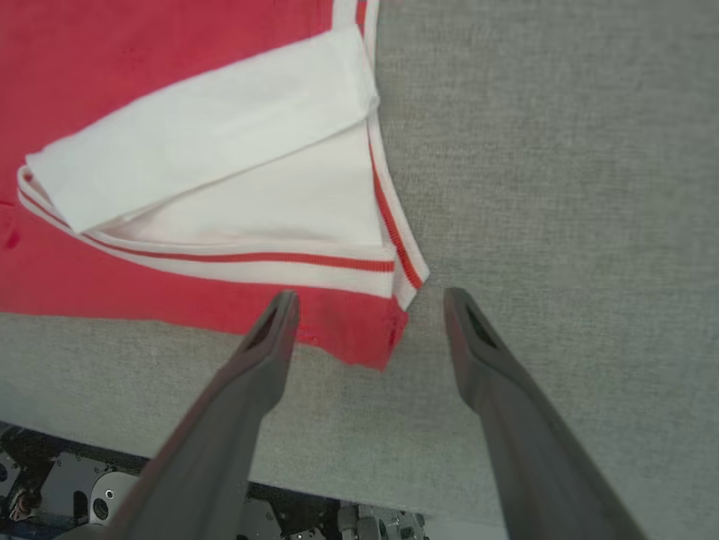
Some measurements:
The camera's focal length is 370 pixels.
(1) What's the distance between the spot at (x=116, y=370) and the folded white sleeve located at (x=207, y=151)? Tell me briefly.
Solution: About 11.8 centimetres apart.
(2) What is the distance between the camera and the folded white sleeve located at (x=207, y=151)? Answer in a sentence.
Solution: It's roughly 13.5 centimetres from the lens.
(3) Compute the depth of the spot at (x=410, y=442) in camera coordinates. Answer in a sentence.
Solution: I'd estimate 15.8 centimetres.
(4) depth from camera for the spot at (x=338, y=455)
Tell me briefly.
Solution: Roughly 16.6 centimetres from the viewpoint.
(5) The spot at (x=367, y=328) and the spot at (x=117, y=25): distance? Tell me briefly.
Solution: About 16.1 centimetres.
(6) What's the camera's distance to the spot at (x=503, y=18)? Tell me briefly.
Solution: Around 12.9 centimetres.
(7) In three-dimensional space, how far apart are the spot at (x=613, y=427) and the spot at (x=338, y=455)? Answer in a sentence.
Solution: I get 11.3 centimetres.
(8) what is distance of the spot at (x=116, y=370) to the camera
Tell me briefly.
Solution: Depth: 17.5 centimetres.
